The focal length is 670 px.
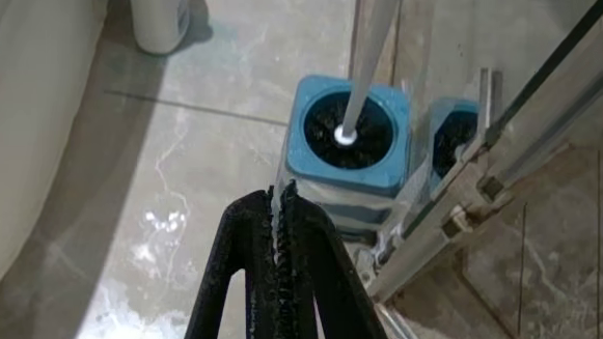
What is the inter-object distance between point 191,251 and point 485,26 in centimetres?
46.0

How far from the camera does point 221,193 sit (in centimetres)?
74.0

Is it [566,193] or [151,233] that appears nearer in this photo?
[151,233]

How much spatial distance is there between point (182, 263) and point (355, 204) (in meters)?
0.211

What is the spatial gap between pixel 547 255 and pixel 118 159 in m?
0.479

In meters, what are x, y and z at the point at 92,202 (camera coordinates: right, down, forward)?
(-0.230, 0.036, 0.714)

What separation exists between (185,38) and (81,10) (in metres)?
0.138

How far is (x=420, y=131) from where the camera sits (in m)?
0.606

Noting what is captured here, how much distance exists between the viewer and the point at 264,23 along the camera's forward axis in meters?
0.850

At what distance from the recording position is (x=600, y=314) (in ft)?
2.382

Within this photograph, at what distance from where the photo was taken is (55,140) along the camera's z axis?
705 mm

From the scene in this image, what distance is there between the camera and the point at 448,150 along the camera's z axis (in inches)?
19.79

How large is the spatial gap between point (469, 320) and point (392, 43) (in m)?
0.328

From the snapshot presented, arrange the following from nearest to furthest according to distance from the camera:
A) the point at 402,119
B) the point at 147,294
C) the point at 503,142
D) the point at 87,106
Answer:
1. the point at 503,142
2. the point at 402,119
3. the point at 147,294
4. the point at 87,106

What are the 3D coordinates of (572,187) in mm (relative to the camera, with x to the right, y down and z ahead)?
(299, 23, 798)

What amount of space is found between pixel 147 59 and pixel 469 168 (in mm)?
482

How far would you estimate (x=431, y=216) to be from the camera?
512mm

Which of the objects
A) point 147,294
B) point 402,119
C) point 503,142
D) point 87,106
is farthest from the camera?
point 87,106

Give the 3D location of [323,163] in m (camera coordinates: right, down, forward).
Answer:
(0.016, -0.004, 0.581)

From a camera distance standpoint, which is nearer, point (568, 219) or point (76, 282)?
point (76, 282)

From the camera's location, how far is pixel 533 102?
1.190 feet

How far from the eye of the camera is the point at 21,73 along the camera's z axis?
594mm
